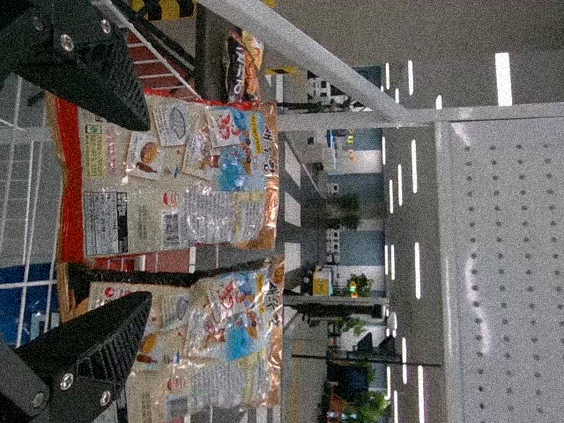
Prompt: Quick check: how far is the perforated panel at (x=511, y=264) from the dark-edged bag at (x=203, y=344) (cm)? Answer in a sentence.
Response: I'd say 30.5 centimetres.

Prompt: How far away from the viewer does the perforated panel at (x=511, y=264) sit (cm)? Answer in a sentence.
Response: The depth is 33.4 centimetres.

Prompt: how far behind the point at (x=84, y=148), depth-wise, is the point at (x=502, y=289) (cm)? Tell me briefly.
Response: 4.6 centimetres, approximately.

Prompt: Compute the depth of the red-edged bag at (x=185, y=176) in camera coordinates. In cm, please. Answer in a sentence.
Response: The camera is 33.2 centimetres from the red-edged bag at (x=185, y=176).

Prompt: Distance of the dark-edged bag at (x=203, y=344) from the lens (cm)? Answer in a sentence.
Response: The camera is 32.3 centimetres from the dark-edged bag at (x=203, y=344).

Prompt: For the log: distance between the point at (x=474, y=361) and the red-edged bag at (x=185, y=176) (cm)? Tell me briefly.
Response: About 32.8 centimetres.

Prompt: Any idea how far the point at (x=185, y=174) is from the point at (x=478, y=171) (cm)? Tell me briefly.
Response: Roughly 29.6 centimetres in a straight line.

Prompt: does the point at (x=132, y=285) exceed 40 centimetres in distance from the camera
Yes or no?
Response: No

